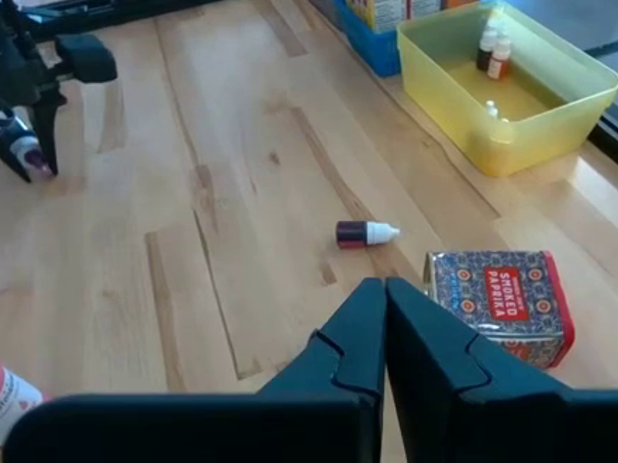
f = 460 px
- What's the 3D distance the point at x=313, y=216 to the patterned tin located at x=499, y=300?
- 6.7 inches
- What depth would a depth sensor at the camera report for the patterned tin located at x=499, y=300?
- 10.6 inches
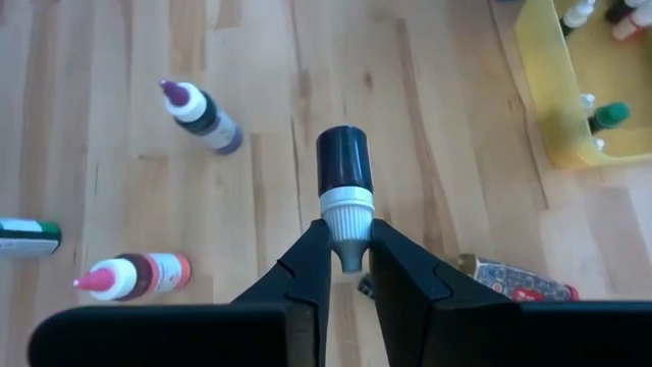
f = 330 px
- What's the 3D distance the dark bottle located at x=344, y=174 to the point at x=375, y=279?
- 1.4 inches
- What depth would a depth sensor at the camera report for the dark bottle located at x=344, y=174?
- 4.3 inches
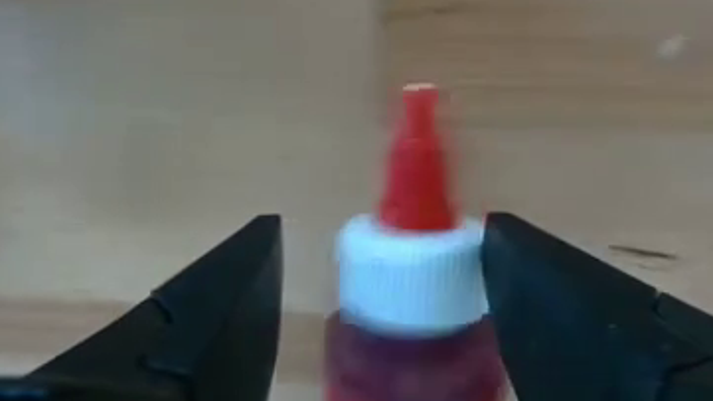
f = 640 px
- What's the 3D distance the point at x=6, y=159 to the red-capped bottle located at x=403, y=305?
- 3.9 inches
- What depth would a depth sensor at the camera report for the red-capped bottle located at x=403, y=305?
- 4.2 inches
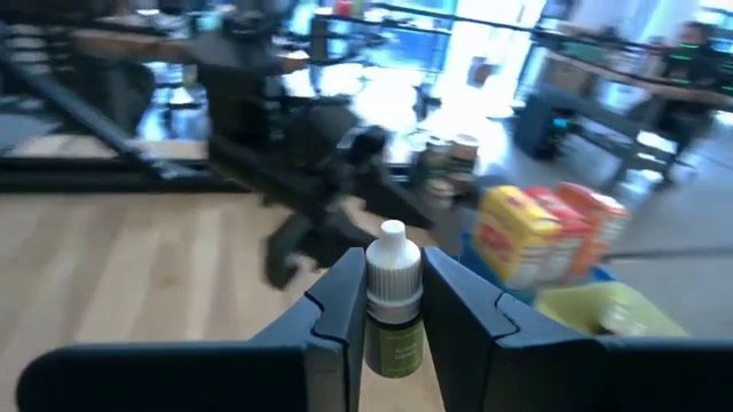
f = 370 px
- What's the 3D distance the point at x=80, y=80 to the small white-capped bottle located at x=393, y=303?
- 69.0 inches
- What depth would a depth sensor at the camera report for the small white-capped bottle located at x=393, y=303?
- 3.7 inches
